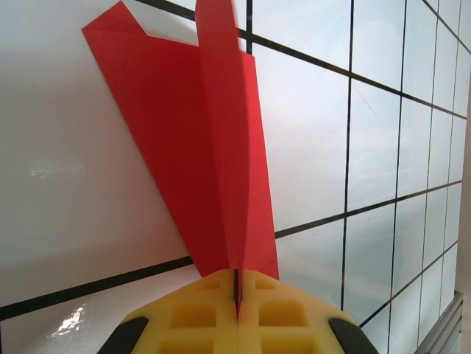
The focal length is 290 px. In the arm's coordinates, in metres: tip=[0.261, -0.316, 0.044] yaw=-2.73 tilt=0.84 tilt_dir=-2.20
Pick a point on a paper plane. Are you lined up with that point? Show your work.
Paper plane: at (199, 140)
Where the gripper would land if it went straight down: (178, 257)
Offset right in the picture ~ 0.009 m
Offset up in the picture ~ 0.047 m
Picture right, in the arm's axes = (cos(yaw), sin(yaw)) = (cos(-2.73), sin(-2.73)) = (-0.916, -0.400)
Picture up, in the arm's axes = (-sin(yaw), cos(yaw)) = (0.400, -0.916)
Move = offset right * picture right + offset up * picture up = 0.009 * (-0.916, -0.400) + 0.047 * (0.400, -0.916) = (0.011, -0.047) m
New position = tip + move = (0.261, -0.316) + (0.011, -0.047) = (0.272, -0.363) m
Distance to move = sqrt(0.011**2 + (-0.047)**2) = 0.048 m
Lined up (within 0.02 m)? 0.048 >= 0.02, so no
